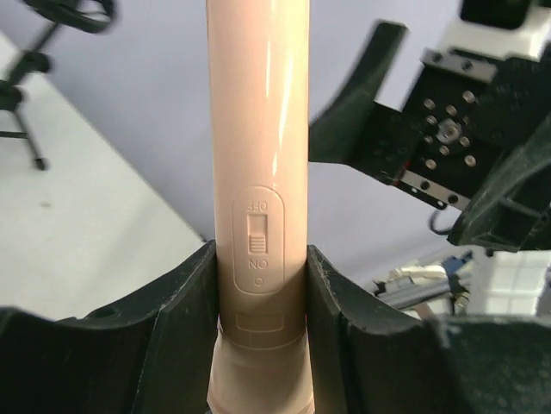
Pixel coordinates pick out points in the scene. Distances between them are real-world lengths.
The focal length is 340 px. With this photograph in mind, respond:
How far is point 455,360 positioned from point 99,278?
0.549m

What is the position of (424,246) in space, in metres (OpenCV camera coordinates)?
(0.331, 0.078, 0.744)

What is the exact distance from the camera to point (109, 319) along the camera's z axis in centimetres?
6.6

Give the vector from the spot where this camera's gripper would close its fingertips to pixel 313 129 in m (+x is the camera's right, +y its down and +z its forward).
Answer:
(0.028, -0.063, 0.044)

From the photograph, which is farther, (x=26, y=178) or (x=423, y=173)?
(x=26, y=178)

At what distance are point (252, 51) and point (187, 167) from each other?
2.017 feet

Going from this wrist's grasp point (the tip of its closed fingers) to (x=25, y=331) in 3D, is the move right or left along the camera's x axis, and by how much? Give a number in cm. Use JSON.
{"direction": "left", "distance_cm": 2.1}

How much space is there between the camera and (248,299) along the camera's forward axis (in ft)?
0.374

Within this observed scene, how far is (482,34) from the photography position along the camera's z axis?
214 millimetres

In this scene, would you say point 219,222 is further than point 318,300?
Yes

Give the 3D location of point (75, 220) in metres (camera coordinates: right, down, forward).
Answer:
(-0.298, 0.014, 0.505)

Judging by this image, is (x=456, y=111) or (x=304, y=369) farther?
(x=456, y=111)

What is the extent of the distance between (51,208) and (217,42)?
19.26 inches

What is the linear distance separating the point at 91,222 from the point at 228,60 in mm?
507

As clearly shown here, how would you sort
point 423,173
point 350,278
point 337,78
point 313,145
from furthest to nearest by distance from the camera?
1. point 350,278
2. point 337,78
3. point 423,173
4. point 313,145

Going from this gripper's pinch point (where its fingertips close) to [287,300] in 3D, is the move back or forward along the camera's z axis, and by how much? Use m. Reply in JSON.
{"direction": "back", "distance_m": 0.033}

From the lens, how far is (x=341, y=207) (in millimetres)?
706

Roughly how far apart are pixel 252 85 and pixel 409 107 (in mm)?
174

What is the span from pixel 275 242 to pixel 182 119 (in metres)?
0.571

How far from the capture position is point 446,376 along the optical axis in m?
0.031

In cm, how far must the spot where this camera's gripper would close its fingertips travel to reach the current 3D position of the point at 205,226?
64.2

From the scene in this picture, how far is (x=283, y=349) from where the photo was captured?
0.383 ft

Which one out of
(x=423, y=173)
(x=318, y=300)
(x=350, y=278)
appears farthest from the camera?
(x=350, y=278)

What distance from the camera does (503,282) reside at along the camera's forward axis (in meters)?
0.326

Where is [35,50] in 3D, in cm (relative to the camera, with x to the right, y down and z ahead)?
(-25.7, -17.3, 36.1)

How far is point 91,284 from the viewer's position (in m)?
0.485

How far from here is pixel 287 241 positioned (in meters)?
0.113
